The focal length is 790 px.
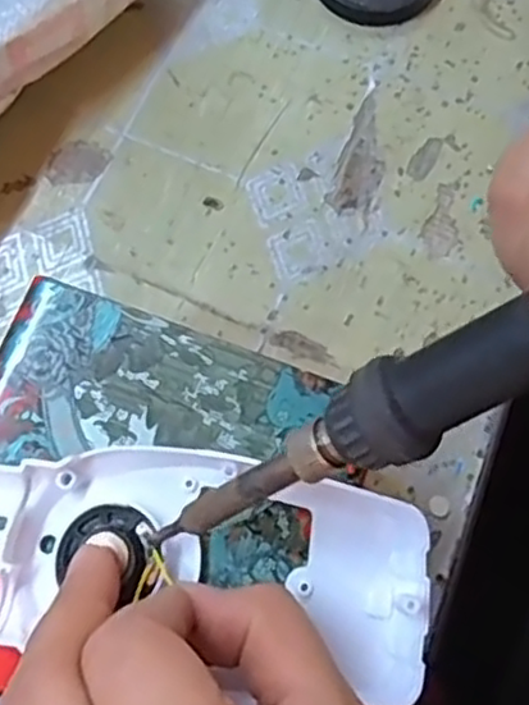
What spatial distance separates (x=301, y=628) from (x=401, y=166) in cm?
22.4

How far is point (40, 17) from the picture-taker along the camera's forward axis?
1.019 feet

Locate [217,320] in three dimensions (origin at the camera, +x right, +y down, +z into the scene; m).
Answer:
(-0.020, -0.016, 0.343)

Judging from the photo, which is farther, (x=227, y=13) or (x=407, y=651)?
(x=227, y=13)

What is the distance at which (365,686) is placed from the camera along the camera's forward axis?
223mm

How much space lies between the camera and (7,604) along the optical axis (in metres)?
0.223

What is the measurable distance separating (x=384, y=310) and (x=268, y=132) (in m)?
0.101

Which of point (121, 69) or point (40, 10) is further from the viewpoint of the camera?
point (121, 69)

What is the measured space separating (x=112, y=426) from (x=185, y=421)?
0.022 meters

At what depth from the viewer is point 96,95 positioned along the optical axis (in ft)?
1.204

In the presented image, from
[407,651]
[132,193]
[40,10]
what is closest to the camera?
[407,651]

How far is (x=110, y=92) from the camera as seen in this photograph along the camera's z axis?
368 mm

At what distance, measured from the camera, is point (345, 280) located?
13.76 inches

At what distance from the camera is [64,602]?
196mm

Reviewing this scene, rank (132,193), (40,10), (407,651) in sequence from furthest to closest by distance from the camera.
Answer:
(132,193) > (40,10) > (407,651)

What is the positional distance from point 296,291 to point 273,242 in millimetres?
25

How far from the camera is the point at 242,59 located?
0.375 metres

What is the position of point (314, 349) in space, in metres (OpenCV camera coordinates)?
(0.021, -0.003, 0.341)

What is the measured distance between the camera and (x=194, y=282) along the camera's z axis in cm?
34.8

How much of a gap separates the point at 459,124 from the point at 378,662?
0.808ft

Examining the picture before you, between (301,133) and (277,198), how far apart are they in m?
0.036

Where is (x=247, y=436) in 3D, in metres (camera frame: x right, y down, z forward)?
(-0.005, 0.023, 0.242)

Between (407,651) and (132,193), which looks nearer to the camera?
(407,651)
